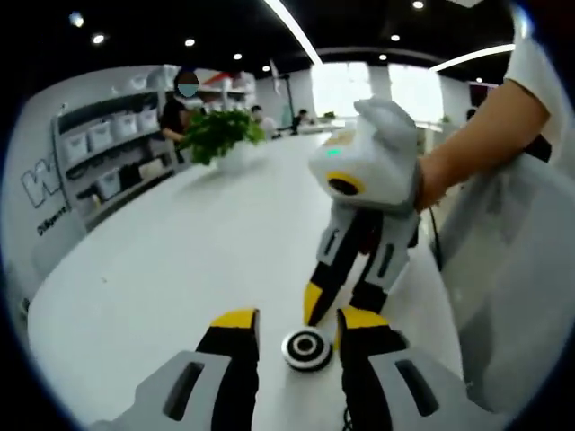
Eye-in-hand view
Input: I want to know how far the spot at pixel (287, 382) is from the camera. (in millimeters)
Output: 122 millimeters.
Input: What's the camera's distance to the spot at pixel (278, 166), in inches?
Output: 29.0 inches.
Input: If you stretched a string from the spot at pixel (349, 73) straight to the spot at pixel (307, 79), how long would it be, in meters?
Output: 1.129 meters.
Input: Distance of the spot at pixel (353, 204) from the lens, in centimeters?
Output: 16.2 centimeters.
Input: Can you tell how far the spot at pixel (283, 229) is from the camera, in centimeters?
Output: 33.6 centimeters.
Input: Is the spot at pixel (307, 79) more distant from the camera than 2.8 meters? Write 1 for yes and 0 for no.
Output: 1
